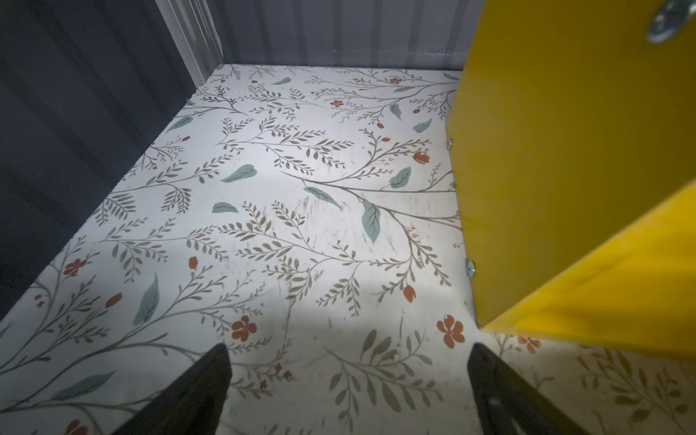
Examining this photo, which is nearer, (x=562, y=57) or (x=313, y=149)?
(x=562, y=57)

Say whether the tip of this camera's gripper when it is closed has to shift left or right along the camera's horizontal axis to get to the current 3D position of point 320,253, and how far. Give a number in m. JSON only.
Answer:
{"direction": "left", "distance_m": 0.020}

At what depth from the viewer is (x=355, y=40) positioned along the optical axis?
0.365 m

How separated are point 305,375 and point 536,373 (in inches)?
5.09

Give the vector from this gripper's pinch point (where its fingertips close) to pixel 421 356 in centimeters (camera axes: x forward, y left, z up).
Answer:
(4.6, -4.3, -2.5)

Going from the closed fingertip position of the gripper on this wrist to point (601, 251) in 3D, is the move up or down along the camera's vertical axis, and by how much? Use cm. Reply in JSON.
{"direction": "up", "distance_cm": 4.0}

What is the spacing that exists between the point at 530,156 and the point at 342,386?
144 millimetres

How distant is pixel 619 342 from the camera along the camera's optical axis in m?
0.137

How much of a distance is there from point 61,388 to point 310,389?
137mm

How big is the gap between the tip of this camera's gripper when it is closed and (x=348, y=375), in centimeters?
5.2

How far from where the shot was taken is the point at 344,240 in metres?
0.186

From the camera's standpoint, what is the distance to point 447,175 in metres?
0.225

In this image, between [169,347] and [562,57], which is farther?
[169,347]

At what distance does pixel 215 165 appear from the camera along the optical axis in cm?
23.6

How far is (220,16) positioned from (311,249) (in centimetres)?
38.6

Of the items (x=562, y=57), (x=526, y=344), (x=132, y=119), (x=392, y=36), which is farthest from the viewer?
(x=392, y=36)

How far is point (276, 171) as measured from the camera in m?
0.230

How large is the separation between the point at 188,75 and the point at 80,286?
0.331m

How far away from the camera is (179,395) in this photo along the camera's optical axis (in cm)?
6.9

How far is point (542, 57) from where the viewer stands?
0.359 ft

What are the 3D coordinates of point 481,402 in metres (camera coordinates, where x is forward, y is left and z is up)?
(0.085, -0.047, -0.061)

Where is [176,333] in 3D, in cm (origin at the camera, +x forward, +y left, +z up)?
(14.9, 10.5, -6.7)

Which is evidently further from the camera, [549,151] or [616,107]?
[549,151]

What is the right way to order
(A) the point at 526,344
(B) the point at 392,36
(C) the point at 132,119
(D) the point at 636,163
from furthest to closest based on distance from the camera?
(B) the point at 392,36
(C) the point at 132,119
(A) the point at 526,344
(D) the point at 636,163

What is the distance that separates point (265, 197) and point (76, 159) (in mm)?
195

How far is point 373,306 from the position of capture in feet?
0.517

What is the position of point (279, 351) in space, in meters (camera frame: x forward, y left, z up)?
(0.143, 0.040, -0.074)
